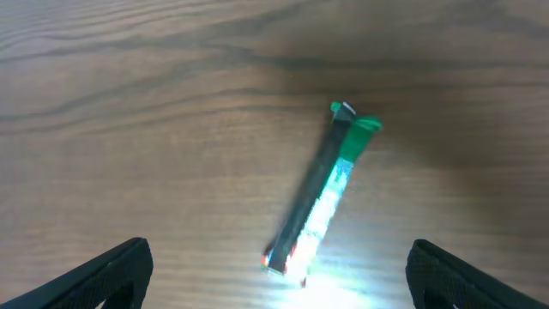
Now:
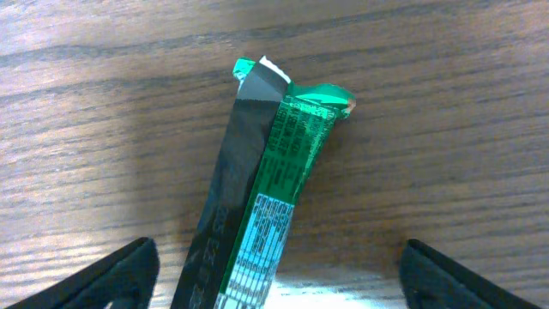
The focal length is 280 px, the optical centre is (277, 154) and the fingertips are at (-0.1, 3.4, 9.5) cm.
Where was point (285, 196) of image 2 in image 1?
[349, 160]
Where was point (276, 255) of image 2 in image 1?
[342, 184]
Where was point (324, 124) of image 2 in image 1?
[367, 133]
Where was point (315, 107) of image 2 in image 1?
[365, 125]
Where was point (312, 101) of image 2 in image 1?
[364, 122]
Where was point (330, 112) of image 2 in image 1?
[370, 128]
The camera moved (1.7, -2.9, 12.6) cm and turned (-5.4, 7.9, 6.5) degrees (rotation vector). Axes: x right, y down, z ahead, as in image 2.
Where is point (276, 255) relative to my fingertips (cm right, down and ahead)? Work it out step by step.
Match in image 1: (342, 184)
Lens distortion: small
Corrected for the turn = (342, 184) rotated by (5.4, -7.9, -6.5) degrees = (304, 152)
Parallax in y = 152 - 255 = -103 px
Pixels from centre = 152 - 154 = -2 px
Depth = (focal length * move down - pixels from centre * move ahead) / parallax = (280 * (-2.9) - (-2) * 12.6) / (-103) = (-812 - (-25.2)) / (-103) = -786.8 / (-103) = 7.6 cm
Right of the camera = (x - centre x) * depth / focal length = (276 - 277) * 7.6 / 280 = 0.0 cm
Down from the camera = (y - centre y) * depth / focal length = (255 - 154) * 7.6 / 280 = 2.7 cm
Offset = (right, down, depth) - fingertips = (0.0, 2.7, 7.6) - (-0.1, 3.4, 9.5) = (0.1, -0.7, -1.9) cm
If I closed now, would that point be between the fingertips? maybe
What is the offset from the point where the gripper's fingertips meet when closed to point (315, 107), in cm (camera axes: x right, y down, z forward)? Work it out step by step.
Match in image 1: (365, 125)
Lens distortion: small, but there's too little parallax to triangulate reliably
Depth ≈ 8.1 cm
Right of the camera = (x - centre x) * depth / focal length = (315 - 277) * 8.1 / 280 = 1.1 cm
Down from the camera = (y - centre y) * depth / focal length = (107 - 154) * 8.1 / 280 = -1.4 cm
Offset = (right, down, depth) - fingertips = (1.1, -1.4, 8.1) - (-0.1, 3.4, 9.5) = (1.2, -4.8, -1.4) cm
If I closed now, would that point be between the fingertips? no
